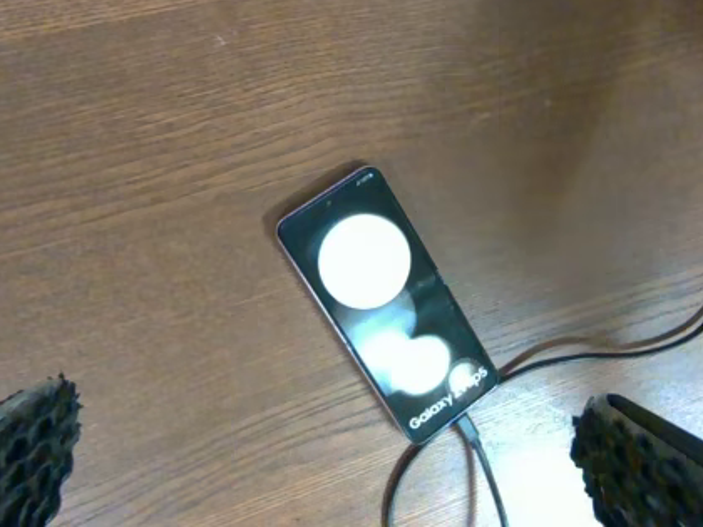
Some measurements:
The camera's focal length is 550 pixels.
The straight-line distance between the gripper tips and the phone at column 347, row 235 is 22 cm.
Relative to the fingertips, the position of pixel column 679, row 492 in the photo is lower.
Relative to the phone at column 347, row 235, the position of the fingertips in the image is lower.
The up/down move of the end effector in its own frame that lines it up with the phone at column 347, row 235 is 7 cm down.
